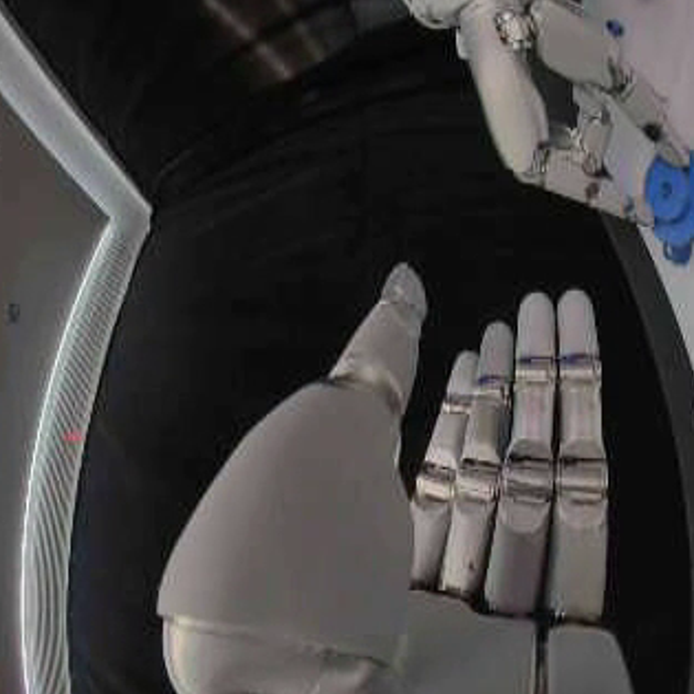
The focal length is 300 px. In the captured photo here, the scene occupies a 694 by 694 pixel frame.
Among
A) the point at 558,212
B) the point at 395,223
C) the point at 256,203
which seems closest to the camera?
the point at 558,212

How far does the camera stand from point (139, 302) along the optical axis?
117.3cm

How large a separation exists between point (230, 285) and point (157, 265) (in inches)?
22.34

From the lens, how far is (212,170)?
141.6cm

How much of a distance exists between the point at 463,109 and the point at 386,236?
65.8 centimetres

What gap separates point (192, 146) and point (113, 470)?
1.22 m

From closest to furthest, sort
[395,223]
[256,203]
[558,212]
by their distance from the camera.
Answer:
1. [558,212]
2. [395,223]
3. [256,203]

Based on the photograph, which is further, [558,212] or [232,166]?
[232,166]

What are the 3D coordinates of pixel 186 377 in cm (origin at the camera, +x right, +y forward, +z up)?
(-50.8, 87.4, -6.2)

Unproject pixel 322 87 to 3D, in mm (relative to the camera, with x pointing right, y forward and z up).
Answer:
(-130, 1242, 979)

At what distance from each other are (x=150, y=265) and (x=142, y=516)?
95.4 centimetres

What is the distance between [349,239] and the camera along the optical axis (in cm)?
88.8

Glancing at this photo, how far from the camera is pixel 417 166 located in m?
0.95

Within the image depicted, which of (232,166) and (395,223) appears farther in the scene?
(232,166)

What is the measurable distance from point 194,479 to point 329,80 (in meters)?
1.40

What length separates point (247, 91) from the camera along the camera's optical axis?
46.58 inches

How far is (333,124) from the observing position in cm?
123.4

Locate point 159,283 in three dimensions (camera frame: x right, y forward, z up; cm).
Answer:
(-80.7, 116.8, 24.6)

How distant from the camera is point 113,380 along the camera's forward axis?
1026mm

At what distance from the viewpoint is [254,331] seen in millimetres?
854

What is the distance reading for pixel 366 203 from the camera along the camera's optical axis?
93.4 cm

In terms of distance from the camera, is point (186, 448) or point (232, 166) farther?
point (232, 166)

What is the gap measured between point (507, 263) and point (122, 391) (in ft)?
4.36
